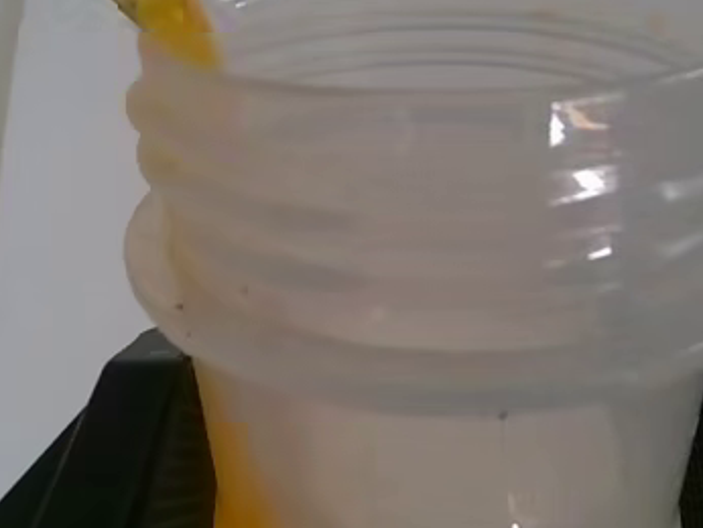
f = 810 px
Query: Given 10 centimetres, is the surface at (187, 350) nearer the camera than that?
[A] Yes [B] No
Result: [A]
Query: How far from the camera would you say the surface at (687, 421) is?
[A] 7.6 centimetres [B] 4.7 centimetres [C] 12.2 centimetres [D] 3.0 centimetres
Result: [A]
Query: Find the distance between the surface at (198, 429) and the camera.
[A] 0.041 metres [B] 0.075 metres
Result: [B]
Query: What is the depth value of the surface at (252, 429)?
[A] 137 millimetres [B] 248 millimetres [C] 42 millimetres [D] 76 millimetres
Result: [D]
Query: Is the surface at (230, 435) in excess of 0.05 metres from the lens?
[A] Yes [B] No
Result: [A]
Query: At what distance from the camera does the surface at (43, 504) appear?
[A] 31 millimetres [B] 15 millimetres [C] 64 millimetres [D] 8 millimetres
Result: [C]
